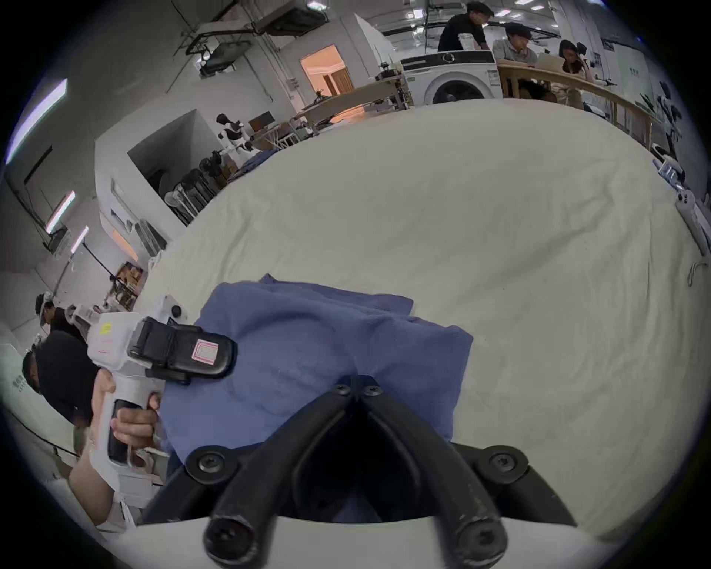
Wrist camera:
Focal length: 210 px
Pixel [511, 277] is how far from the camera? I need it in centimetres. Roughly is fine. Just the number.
12

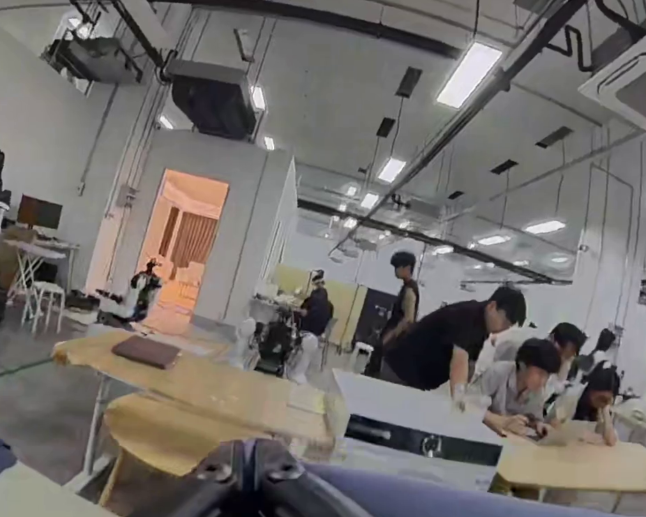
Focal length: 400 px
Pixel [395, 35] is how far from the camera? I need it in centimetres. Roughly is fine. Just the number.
358

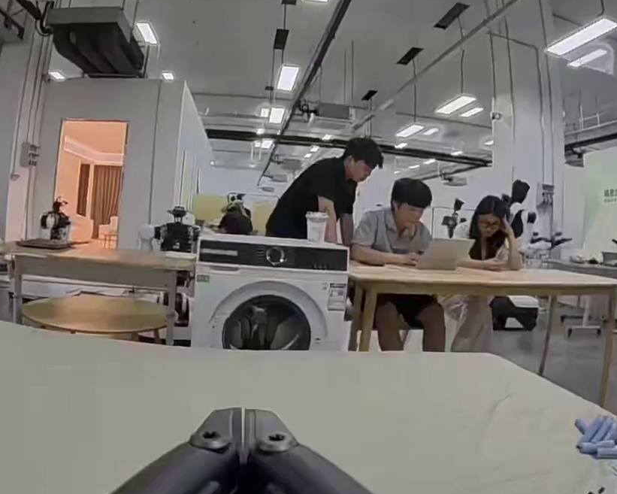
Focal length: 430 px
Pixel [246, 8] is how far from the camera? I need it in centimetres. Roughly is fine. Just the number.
776

